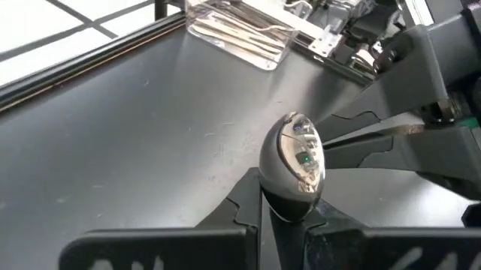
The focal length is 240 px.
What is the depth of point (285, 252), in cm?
7.7
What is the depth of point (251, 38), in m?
0.588
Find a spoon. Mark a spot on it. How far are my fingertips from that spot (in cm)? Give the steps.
Where the fingertips would meet: at (265, 179), depth ~ 11.0 cm
Spoon: at (294, 159), depth ~ 7.2 cm
Ahead = object depth - fingertip depth = 7.2 - 11.0 = -3.8 cm
Right of the fingertips ~ 0.5 cm
Down from the fingertips ~ -1.3 cm
Straight-line distance = sqrt(ahead**2 + right**2 + down**2) = sqrt((-3.8)**2 + 0.5**2 + (-1.3)**2) = 4.0 cm
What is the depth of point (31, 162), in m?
0.302
